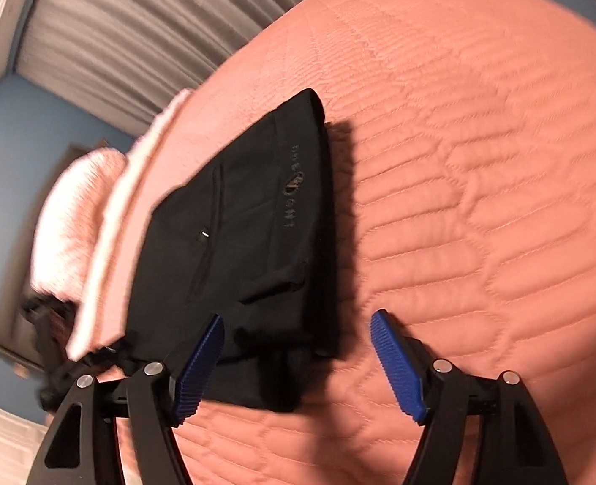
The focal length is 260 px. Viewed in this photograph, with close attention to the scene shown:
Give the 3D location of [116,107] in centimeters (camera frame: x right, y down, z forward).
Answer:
(-167.3, -126.6, 176.5)

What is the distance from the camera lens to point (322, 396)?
108 millimetres

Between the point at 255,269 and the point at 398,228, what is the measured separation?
7.9 cm

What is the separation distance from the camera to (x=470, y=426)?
6.2cm

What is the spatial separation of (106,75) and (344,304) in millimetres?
2552

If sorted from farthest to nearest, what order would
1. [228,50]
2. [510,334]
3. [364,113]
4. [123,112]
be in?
1. [123,112]
2. [228,50]
3. [364,113]
4. [510,334]

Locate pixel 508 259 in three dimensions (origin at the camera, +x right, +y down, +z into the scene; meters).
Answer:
(0.082, 0.006, 0.078)

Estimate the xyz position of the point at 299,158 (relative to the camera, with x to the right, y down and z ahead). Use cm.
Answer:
(0.1, -5.0, 15.1)

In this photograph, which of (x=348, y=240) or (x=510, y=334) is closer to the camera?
(x=510, y=334)

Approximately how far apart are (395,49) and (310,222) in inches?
7.33

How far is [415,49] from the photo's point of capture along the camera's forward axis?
15.9 cm

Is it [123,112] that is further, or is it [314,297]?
[123,112]

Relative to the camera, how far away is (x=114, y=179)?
3.639ft

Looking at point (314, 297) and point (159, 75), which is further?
point (159, 75)

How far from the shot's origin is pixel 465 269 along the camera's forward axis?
9.0 cm

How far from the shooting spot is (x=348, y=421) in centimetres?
9.4

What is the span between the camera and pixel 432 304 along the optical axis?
0.094m

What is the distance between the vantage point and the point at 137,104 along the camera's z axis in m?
1.767

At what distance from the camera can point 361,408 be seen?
9.3 cm

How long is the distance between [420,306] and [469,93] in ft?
0.427

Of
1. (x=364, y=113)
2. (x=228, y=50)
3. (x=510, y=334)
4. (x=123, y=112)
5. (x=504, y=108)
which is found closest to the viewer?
(x=510, y=334)

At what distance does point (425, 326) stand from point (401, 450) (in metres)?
0.053

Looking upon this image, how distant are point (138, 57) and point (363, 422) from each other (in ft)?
7.576
